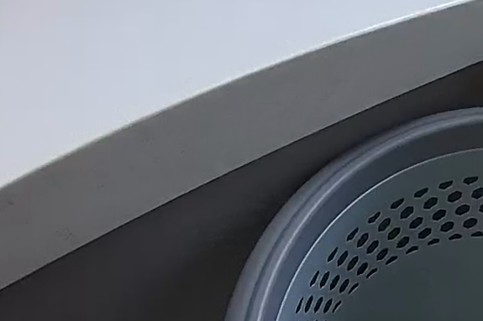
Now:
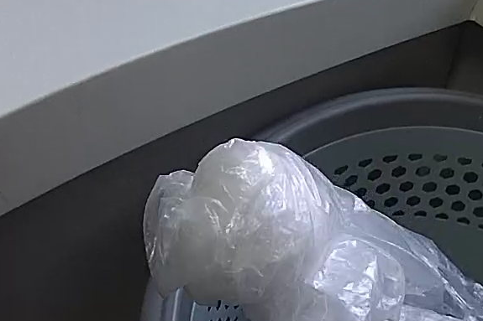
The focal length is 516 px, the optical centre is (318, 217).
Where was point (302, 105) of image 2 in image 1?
[384, 127]
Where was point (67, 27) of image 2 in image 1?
[133, 52]
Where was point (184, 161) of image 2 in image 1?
[260, 190]
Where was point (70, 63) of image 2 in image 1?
[139, 93]
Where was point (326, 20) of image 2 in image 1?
[407, 41]
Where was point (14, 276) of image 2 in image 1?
[83, 310]
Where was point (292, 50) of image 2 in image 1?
[372, 73]
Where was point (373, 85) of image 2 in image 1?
[453, 104]
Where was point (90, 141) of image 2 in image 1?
[162, 175]
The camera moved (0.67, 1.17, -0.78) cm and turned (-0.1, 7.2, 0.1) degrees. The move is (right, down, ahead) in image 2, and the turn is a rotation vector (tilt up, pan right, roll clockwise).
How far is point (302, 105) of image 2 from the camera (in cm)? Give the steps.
Same point in image 1: (384, 127)
Lens distortion: small
Corrected for the turn = (384, 127) rotated by (0.1, -7.2, -0.1) degrees = (319, 127)
Parallax in y = 127 - 105 = 22 px
Pixels from centre = 127 - 217 = -90 px
Depth = (focal length * move down - pixels from centre * move ahead) / parallax = (516 * 1.17 - (-90) * (-0.78)) / 22 = (603.72 - 70.2) / 22 = 533.52 / 22 = 24.3 cm
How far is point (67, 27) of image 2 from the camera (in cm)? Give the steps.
Same point in image 1: (133, 52)
Lens distortion: too large to triangulate
Estimated depth ≈ 15.9 cm
